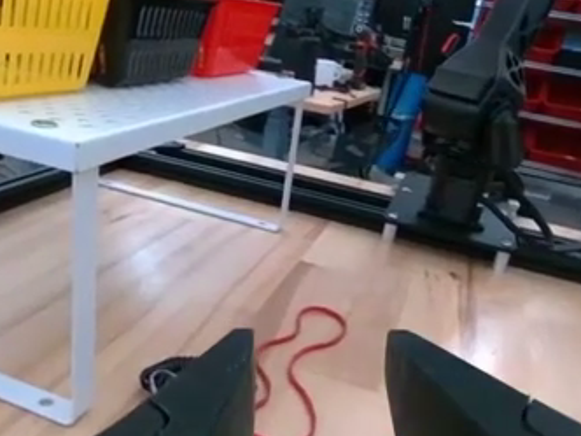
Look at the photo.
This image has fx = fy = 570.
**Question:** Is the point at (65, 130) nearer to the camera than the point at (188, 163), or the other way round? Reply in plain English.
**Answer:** The point at (65, 130) is in front.

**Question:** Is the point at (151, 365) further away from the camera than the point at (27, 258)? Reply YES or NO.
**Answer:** NO

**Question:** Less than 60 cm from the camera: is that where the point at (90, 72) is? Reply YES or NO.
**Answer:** YES

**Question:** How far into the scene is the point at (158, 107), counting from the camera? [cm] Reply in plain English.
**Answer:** Around 29.5 cm.

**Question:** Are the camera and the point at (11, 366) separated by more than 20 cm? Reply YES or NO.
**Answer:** YES

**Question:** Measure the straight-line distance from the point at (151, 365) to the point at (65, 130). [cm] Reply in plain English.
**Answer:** About 14.6 cm apart.

